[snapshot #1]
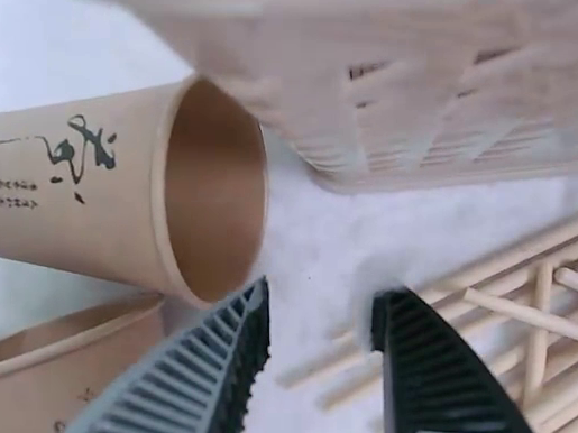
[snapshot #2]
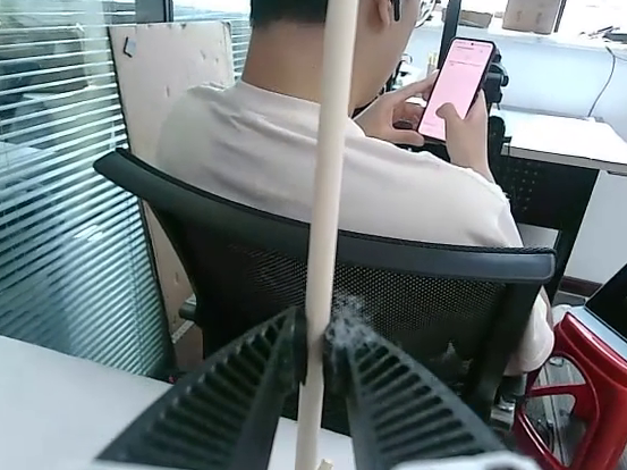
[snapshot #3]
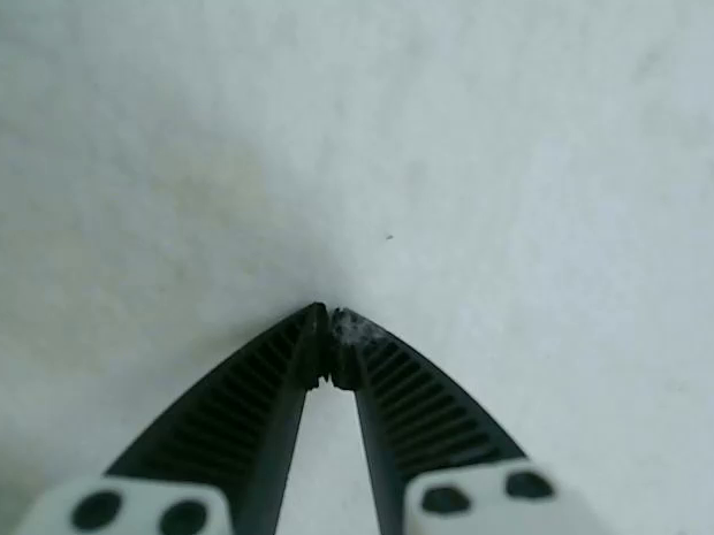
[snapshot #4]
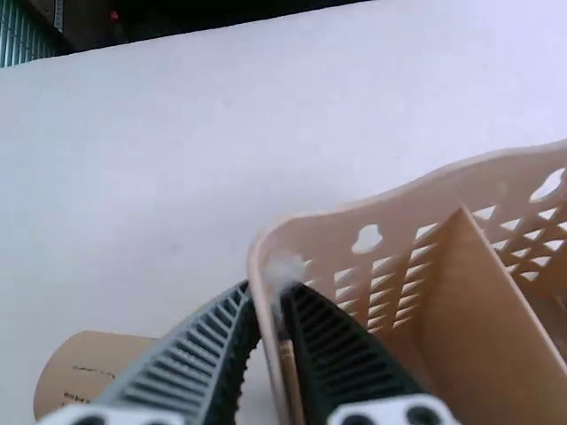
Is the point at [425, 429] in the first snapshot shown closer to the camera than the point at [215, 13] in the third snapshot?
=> Yes.
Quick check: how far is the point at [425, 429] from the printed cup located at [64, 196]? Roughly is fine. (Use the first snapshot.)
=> 4 inches.
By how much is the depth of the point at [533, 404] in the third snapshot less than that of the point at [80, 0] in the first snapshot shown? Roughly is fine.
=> 2 inches.
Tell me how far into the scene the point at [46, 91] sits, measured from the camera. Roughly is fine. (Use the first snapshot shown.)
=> 8 inches.
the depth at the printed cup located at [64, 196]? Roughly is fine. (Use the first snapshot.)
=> 6 inches.
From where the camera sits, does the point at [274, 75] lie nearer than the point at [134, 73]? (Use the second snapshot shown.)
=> Yes.
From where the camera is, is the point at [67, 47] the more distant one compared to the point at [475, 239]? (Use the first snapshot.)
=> Yes.
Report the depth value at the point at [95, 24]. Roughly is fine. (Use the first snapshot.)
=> 8 inches.
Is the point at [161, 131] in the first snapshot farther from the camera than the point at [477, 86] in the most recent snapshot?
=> No.
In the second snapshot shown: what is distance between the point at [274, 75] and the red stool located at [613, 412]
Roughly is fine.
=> 41 inches.
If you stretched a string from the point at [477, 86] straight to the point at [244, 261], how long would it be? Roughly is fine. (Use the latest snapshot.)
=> 8 inches.
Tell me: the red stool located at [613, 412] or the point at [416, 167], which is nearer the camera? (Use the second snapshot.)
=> The point at [416, 167].
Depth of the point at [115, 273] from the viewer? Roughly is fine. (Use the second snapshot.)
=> 46 inches.
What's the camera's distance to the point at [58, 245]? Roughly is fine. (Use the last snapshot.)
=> 11 inches.
